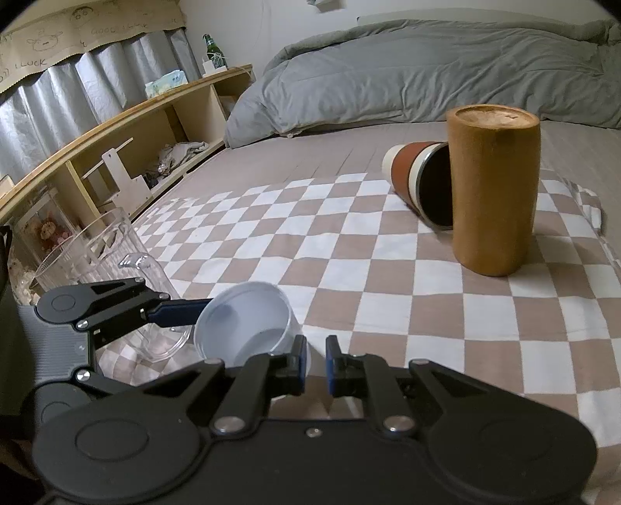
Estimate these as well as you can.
From the wooden shelf near (150, 134) to the spot at (271, 486) it is 50.8 inches.
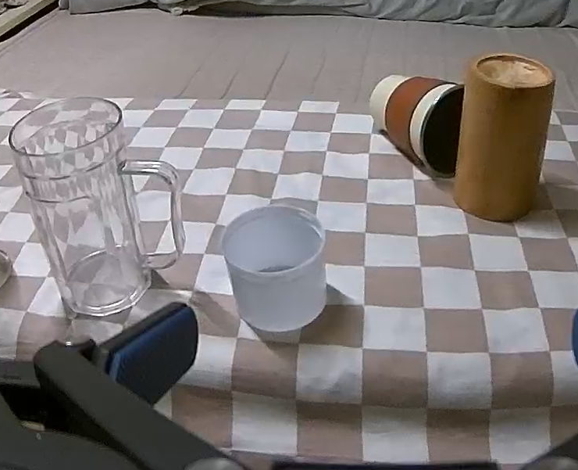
From the tall tan cylindrical canister near (503, 145) to the brown-and-white checked cloth near (456, 285) it is 4.4 inches.
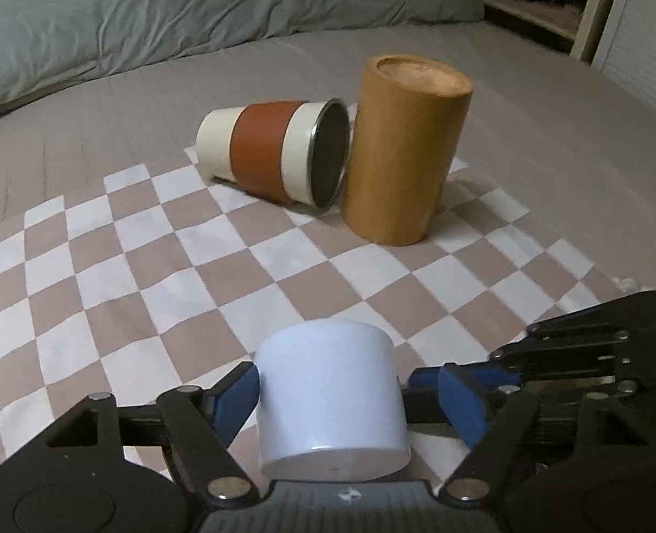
From the spot at (612, 436) to the tall orange cylinder near (406, 151) it is 7.7 inches.
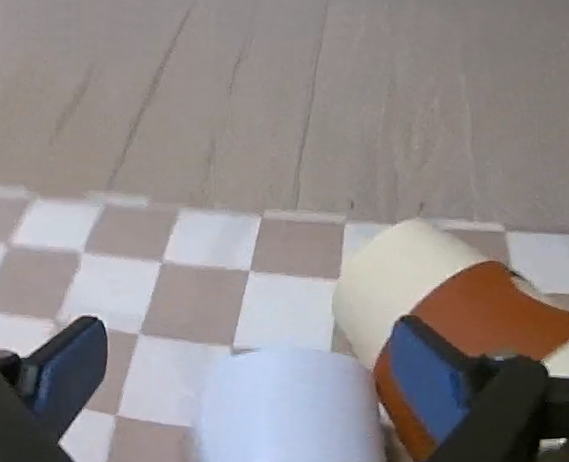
From the spot at (522, 297) to the brown sleeve near (469, 311) it is 0.8 inches.
